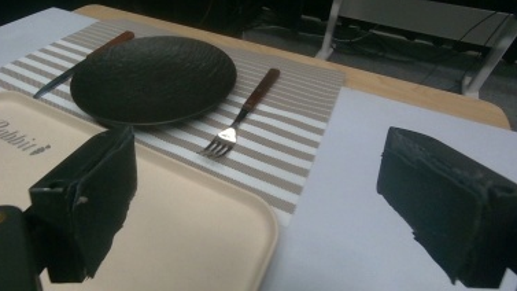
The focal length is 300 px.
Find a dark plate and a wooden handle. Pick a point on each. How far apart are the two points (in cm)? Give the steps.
Dark plate: pixel (159, 78), depth ≈ 40.4 cm
Wooden handle: pixel (273, 74), depth ≈ 41.4 cm
Gap across the image ≈ 15.6 cm
Depth gap = 41.4 - 40.4 = 1.0 cm
Total distance = sqrt(gap across the image^2 + depth gap^2) = sqrt(15.6^2 + 1.0^2) = 15.6 cm
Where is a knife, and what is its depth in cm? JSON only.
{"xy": [128, 35], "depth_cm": 50.1}
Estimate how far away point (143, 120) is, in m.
0.32
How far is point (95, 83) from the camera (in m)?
0.38
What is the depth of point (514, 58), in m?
1.72
